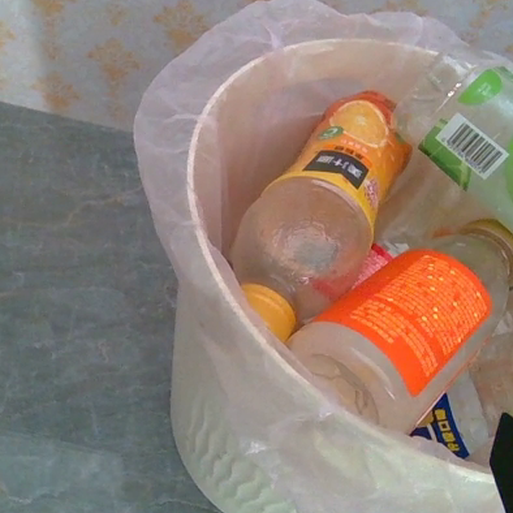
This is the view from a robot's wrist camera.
Looking at a see-through print of this image from the printed side, is the orange-label bottle @ [409, 319] to the right or left of the orange juice bottle @ [326, 210]?
=> right
To close the gap between the orange juice bottle @ [326, 210] and the orange-label bottle @ [409, 319] by moving only the orange juice bottle @ [326, 210], which way should the arm slide it in the image, left or right?
=> right
In a Cartesian frame with y pointing up over the image, would subtracting the y of the orange-label bottle @ [409, 319] from the y of the orange juice bottle @ [326, 210] give a positive or negative number?
=> positive
